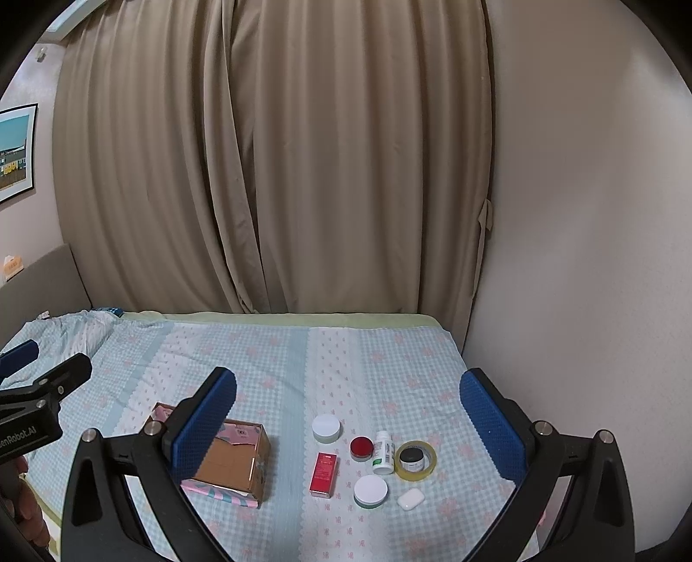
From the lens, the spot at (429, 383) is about seventy-three centimetres away.
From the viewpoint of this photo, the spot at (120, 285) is ninety-six centimetres away.
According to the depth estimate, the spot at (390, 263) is one hundred centimetres from the camera.
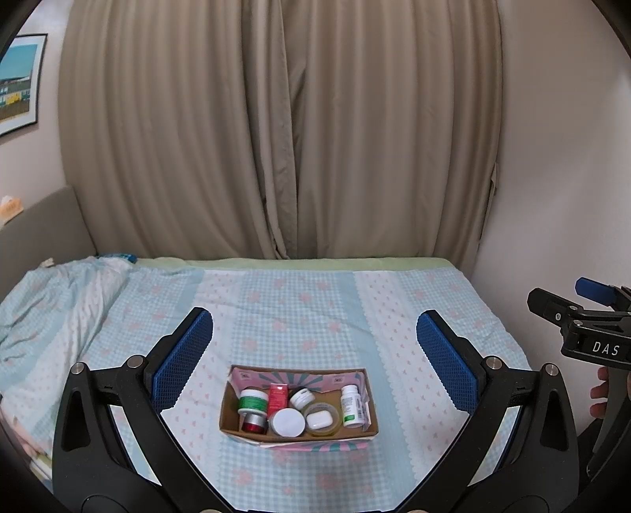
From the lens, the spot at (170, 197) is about eighty-eight centimetres away.
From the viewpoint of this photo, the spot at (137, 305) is seventy-five centimetres away.
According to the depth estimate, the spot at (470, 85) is sixty-four centimetres from the camera.
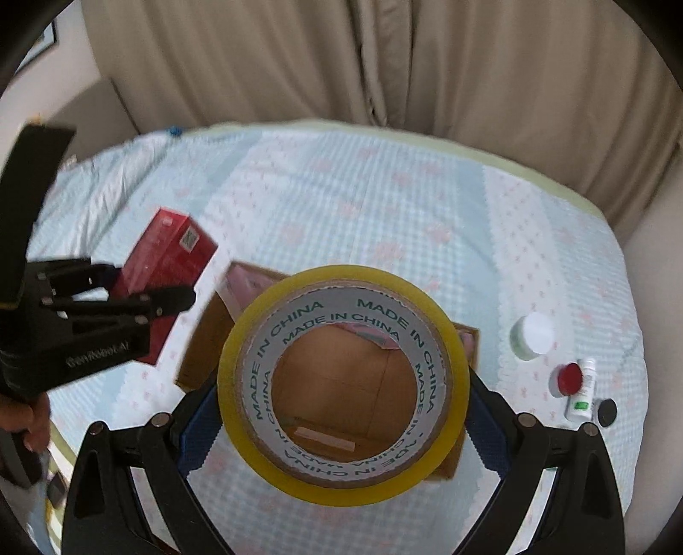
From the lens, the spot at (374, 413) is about twenty-nine centimetres away.
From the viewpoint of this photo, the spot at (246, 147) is fifty-eight centimetres away.
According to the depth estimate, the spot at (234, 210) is forty-seven centimetres from the camera.
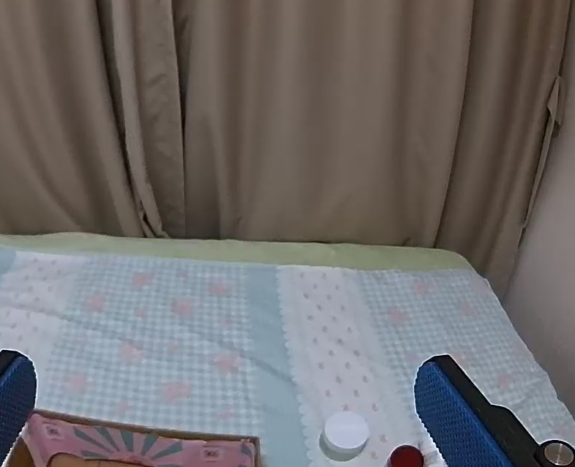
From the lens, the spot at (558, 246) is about ninety-four centimetres away.
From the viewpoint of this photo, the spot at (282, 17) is eighty-one centimetres away.
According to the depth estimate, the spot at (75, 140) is ninety-two centimetres from the camera.
